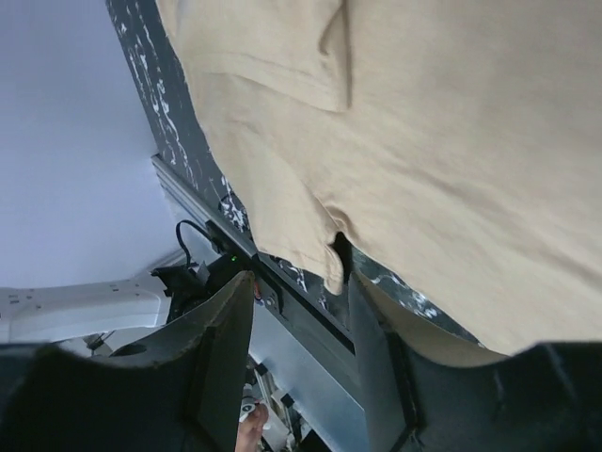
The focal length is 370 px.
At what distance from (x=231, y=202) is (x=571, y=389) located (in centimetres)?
50.2

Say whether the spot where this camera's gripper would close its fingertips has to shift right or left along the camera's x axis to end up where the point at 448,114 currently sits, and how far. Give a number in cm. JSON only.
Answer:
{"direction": "right", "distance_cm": 7.6}

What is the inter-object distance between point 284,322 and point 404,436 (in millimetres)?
555

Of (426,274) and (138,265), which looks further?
(138,265)

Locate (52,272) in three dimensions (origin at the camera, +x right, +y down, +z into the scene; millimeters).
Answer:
(-499, 84, 719)

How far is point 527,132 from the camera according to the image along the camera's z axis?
0.164 metres

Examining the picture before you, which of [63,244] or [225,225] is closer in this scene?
[225,225]

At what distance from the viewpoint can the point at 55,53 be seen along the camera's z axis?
52.1 cm

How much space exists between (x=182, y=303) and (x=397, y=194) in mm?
382

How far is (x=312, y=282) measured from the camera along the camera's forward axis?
444mm

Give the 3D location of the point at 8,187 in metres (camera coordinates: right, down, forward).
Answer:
(-0.478, -0.068, 0.588)

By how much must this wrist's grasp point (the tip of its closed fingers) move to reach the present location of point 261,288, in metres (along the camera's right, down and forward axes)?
(-0.068, 0.076, 0.451)

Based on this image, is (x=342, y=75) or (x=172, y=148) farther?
(x=172, y=148)

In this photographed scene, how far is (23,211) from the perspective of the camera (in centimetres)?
62.3

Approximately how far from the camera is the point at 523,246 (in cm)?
19.6

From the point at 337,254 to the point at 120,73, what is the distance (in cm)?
48.9

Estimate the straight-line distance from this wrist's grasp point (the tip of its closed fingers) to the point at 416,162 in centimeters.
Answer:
11.7

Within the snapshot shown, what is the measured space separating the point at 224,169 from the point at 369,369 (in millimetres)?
358

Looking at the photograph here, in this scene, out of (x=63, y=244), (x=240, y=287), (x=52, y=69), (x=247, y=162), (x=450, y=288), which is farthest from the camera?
(x=63, y=244)

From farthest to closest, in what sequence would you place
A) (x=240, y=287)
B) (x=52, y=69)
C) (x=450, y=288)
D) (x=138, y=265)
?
(x=138, y=265) → (x=52, y=69) → (x=450, y=288) → (x=240, y=287)

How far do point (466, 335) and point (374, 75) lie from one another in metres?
0.197

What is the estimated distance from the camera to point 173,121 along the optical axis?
1.696 ft

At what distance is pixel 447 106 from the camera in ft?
0.614

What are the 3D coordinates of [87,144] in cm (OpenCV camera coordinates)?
(-37.5, -14.7, 62.8)

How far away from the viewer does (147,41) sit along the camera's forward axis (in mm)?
442

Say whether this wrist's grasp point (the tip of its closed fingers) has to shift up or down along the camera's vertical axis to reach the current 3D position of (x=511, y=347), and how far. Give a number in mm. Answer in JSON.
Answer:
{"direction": "down", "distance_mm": 59}

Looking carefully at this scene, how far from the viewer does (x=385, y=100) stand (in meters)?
0.215
